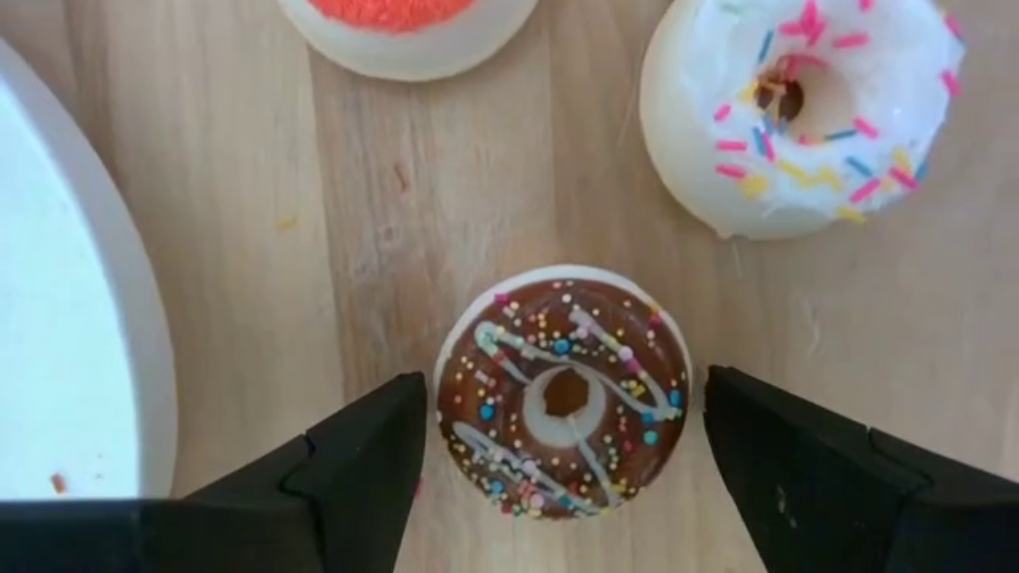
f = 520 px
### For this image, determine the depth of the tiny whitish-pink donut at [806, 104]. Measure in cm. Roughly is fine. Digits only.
9

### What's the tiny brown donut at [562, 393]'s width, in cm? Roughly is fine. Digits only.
4

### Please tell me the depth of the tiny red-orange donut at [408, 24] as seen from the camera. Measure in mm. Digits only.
77

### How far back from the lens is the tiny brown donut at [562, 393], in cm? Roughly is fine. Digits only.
9

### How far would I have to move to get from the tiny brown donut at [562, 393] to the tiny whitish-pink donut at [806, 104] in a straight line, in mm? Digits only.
65

